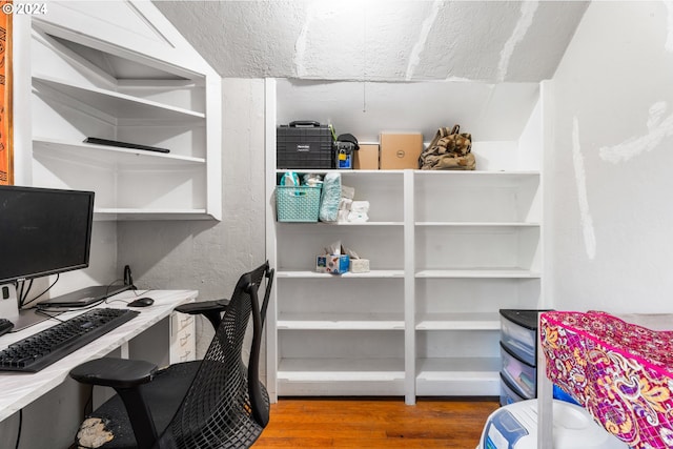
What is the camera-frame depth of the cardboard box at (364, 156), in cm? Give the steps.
Edge pixels: (366, 143), (366, 170)
Real size across the view ≈ 19.4 cm
Size in pixels = 170 - 143 = 27 px
Focal length ≈ 290 px
Depth = focal length × real size / size in pixels = 290 × 19.4 / 27 = 208.4 cm
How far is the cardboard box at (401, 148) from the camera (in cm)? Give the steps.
Edge pixels: (379, 149), (423, 149)
Real size across the view ≈ 31.6 cm
Size in pixels = 423 - 379 = 44 px
Depth = focal length × real size / size in pixels = 290 × 31.6 / 44 = 208.3 cm
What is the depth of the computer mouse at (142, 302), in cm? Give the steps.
Edge pixels: (127, 305), (154, 300)
Real size across the view ≈ 13.6 cm
Size in pixels = √((154 - 127)² + (305 - 300)²) = 27 px
Depth = focal length × real size / size in pixels = 290 × 13.6 / 27 = 146.1 cm
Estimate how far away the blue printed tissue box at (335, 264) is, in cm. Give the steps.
Edge pixels: (316, 264), (350, 264)
Real size across the view ≈ 23.0 cm
Size in pixels = 350 - 316 = 34 px
Depth = focal length × real size / size in pixels = 290 × 23.0 / 34 = 196.2 cm
